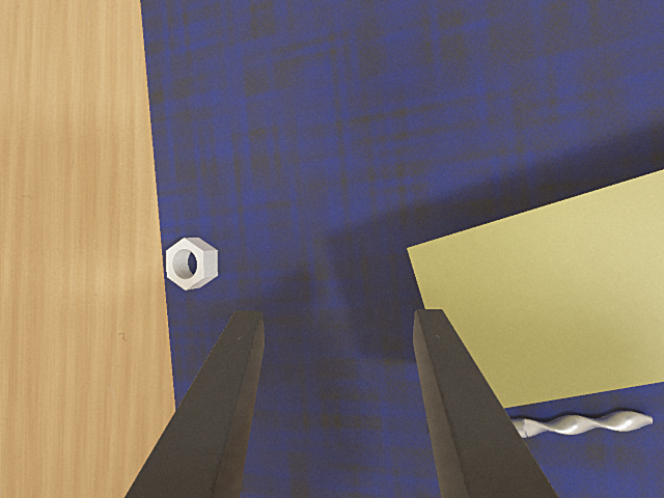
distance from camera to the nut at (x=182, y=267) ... 18.5 centimetres
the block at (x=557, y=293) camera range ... 10.3 centimetres
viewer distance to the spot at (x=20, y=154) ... 22.1 centimetres
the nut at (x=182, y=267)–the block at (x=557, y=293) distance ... 13.0 centimetres
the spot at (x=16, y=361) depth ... 22.7 centimetres
